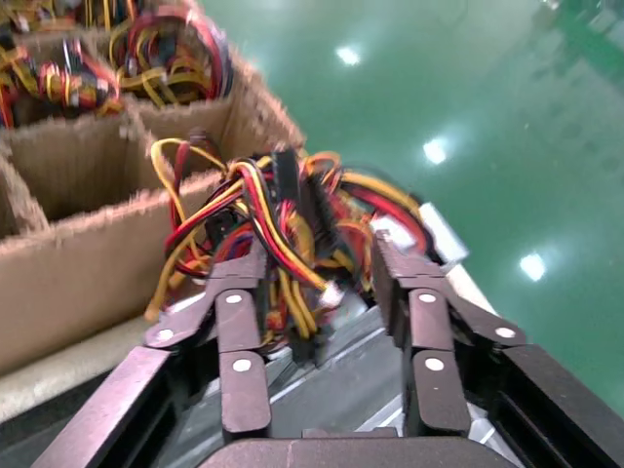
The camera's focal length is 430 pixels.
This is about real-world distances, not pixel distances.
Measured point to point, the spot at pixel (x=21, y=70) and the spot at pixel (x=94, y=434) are 25.6 cm apart.
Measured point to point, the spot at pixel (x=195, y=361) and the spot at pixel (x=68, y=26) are 33.9 cm apart.
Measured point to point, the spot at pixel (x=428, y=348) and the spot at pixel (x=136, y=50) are 35.2 cm apart.
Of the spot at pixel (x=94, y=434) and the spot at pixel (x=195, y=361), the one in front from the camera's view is the spot at pixel (x=94, y=434).
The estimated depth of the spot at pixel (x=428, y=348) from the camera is 9.5 cm.
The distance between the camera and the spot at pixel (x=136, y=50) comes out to 34.6 cm.
